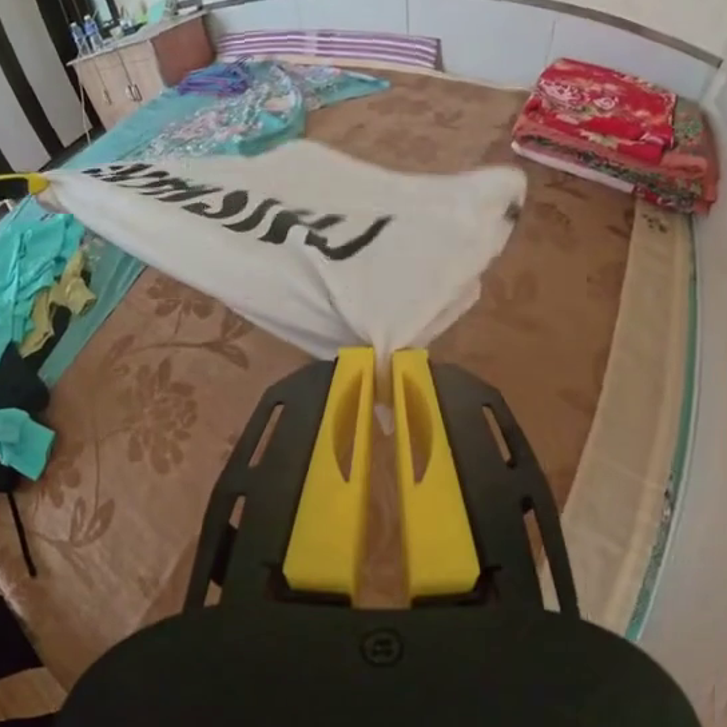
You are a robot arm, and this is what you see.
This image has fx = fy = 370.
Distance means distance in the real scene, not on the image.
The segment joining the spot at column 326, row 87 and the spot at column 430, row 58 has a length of forty-five centimetres.
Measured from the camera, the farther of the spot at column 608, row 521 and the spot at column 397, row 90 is the spot at column 397, row 90.
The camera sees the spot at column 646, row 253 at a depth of sixty-six centimetres.
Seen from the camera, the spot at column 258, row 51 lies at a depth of one hundred fifty-four centimetres.
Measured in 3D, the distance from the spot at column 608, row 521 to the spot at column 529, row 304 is thirty-nine centimetres.
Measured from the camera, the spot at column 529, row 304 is sixty-three centimetres away.
